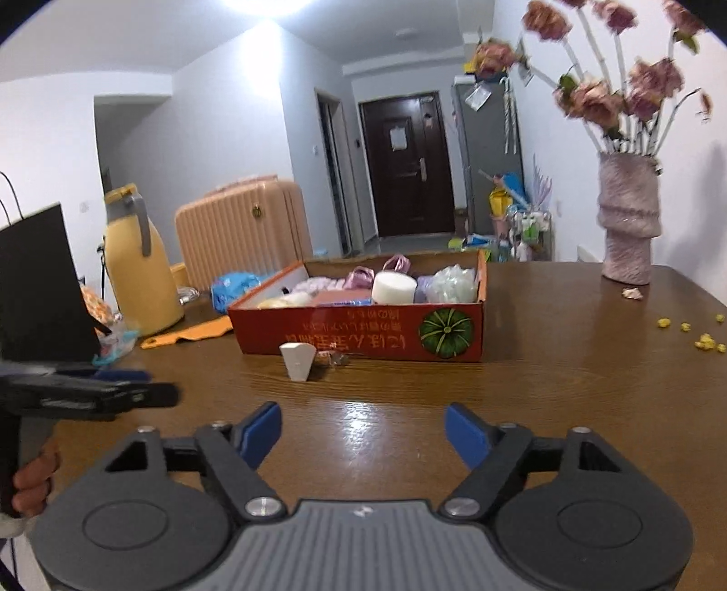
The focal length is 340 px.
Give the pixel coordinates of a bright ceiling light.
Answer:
(268,9)

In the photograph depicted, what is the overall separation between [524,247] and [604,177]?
1604 millimetres

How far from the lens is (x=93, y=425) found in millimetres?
335

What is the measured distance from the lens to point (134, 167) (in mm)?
3097

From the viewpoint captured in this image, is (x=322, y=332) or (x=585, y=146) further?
(x=585, y=146)

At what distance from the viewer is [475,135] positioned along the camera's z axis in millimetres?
2557

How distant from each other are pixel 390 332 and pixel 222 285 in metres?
0.418

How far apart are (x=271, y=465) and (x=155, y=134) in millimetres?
4166

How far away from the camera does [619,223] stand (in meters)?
0.448

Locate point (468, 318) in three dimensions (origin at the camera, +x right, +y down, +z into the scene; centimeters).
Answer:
(10.6, -1.0, 33.6)

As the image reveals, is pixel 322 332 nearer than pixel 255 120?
Yes

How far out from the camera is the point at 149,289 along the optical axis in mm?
586

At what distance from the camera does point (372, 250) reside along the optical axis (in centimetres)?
426.5

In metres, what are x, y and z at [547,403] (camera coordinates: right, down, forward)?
(0.170, 0.069, 0.278)

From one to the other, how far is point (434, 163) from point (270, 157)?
256.5 centimetres

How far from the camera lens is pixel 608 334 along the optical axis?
1.166 feet

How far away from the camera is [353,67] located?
371.1cm

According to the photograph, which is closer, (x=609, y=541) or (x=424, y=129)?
(x=609, y=541)

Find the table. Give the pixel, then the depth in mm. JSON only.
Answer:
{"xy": [363, 423], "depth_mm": 301}
